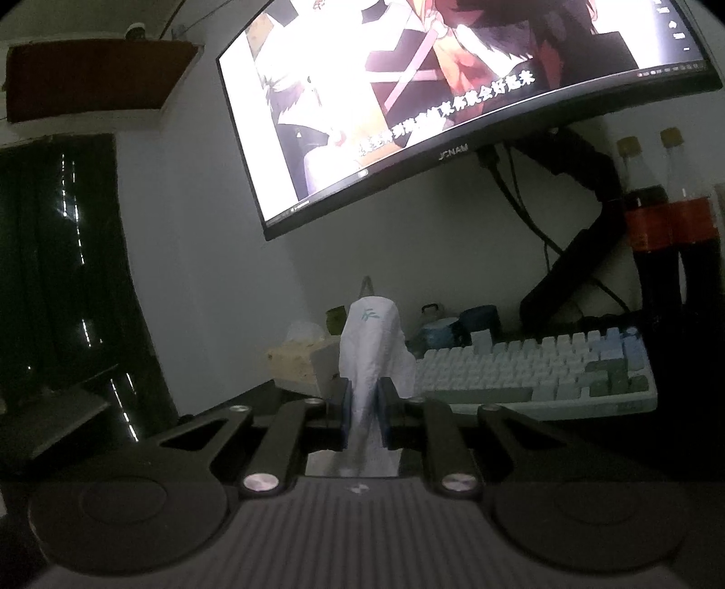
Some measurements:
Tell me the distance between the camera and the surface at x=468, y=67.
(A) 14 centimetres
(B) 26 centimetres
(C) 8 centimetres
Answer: B
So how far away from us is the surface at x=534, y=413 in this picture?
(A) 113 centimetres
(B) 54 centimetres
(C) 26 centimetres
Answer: C
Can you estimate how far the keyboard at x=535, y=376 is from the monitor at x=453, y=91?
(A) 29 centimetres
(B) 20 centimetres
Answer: A
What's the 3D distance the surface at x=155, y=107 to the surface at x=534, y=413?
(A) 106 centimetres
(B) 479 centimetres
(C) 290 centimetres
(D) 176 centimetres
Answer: D
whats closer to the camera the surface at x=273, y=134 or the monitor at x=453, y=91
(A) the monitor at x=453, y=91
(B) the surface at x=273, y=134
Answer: A
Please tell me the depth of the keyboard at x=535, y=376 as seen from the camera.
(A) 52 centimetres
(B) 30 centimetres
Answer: B
